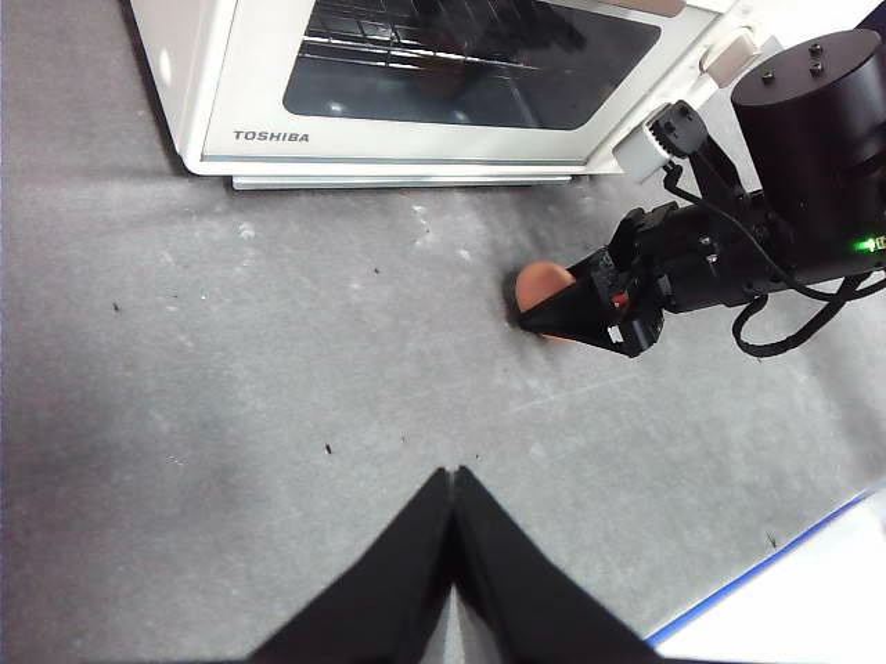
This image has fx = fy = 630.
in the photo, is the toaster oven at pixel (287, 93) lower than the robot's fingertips No.
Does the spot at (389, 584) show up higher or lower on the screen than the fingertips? In the picture, the spot at (389, 584) appears lower than the fingertips.
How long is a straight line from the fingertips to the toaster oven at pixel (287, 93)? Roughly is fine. I estimate 25 centimeters.
